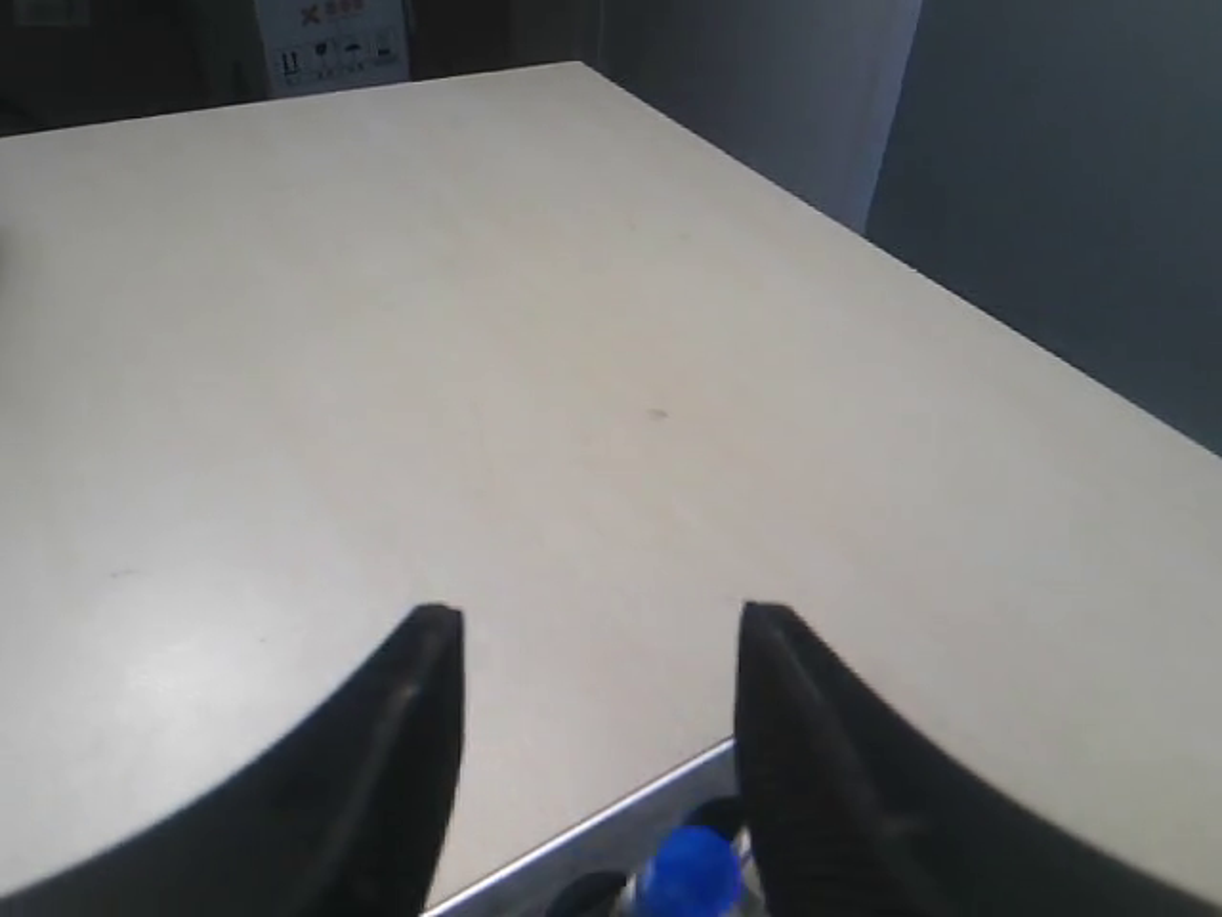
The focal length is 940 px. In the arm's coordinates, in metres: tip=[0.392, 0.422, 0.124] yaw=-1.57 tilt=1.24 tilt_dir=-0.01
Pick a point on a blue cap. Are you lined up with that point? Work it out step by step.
Blue cap: pixel (694, 877)
Going straight down, the gripper lands at: (586, 883)
Offset right in the image ≈ 0.013 m
Offset up in the image ≈ -0.015 m
Image right, in the arm's axes = (cos(yaw), sin(yaw)) = (cos(-1.57), sin(-1.57)) = (0.001, -1.000)
Image up, in the arm's axes = (-sin(yaw), cos(yaw)) = (1.000, 0.001)
Move = offset right × image right + offset up × image up = 0.013 × (0.001, -1.000) + (-0.015) × (1.000, 0.001) = (-0.015, -0.013) m
Target = tip + move = (0.392, 0.422) + (-0.015, -0.013) = (0.377, 0.409) m
Length of the move = √((-0.015)² + (-0.013)²) = 0.01985 m
Lined up (within 0.02 m)? 0.01985 < 0.02, so yes
